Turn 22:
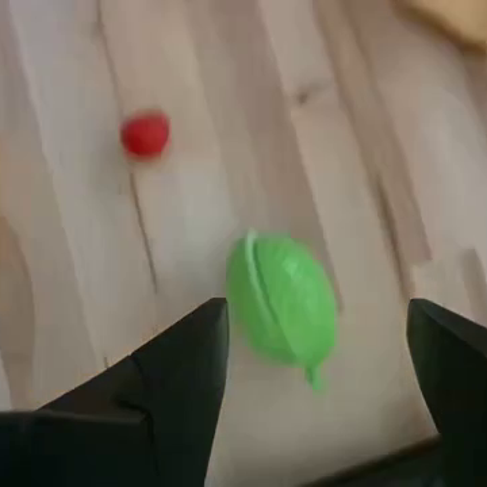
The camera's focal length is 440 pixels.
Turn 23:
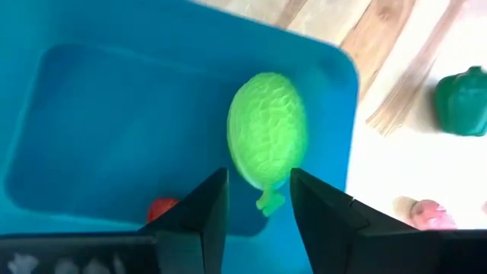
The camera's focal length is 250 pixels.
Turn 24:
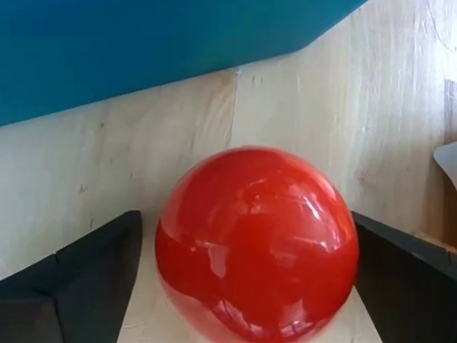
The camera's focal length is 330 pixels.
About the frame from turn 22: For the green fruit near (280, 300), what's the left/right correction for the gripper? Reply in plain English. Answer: Should be 1.4 centimeters left.
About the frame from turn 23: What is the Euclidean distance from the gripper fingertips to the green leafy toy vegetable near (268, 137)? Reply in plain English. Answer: 3.1 centimeters in a straight line.
